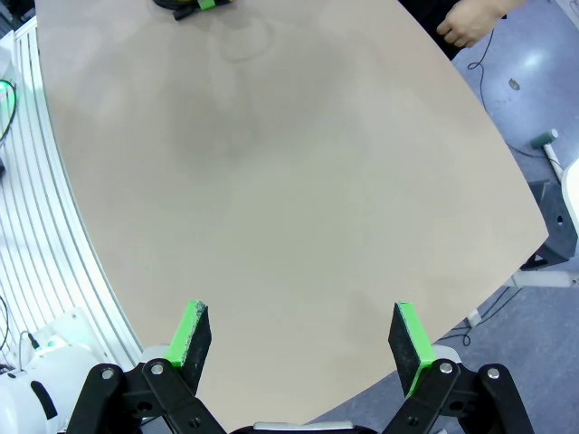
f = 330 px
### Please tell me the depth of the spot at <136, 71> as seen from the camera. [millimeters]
~410 millimeters

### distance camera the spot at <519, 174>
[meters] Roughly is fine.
~0.42 meters

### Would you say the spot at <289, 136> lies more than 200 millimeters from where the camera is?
Yes

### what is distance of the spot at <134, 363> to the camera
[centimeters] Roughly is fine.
~49 centimeters

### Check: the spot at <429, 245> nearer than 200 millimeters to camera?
No

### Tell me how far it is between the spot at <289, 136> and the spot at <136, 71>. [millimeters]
~254 millimeters

